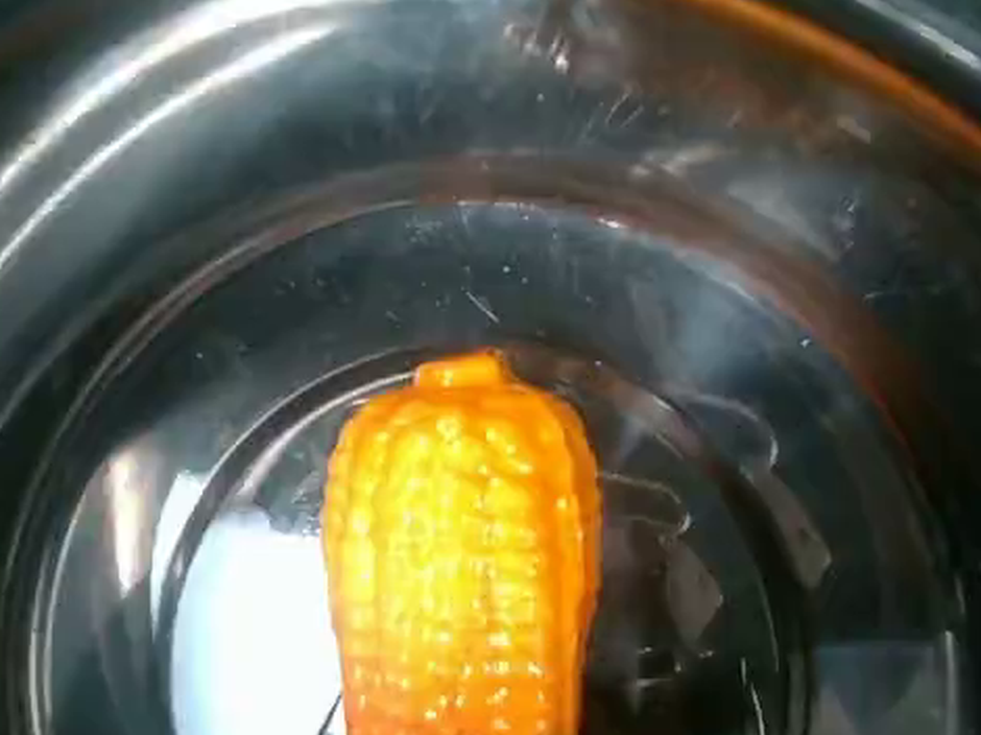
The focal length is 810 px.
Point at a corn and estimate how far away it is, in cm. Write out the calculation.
Pixel: (462, 495)
Opposite edges: (339, 641), (583, 641)
Size in the image = 583 - 339 = 244 px
Actual size ≈ 3.6 cm
Depth = focal length * actual size / size in the image = 810 * 3.6 / 244 = 12.0 cm
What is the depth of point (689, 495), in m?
0.165
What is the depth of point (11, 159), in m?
0.135
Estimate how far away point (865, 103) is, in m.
0.135
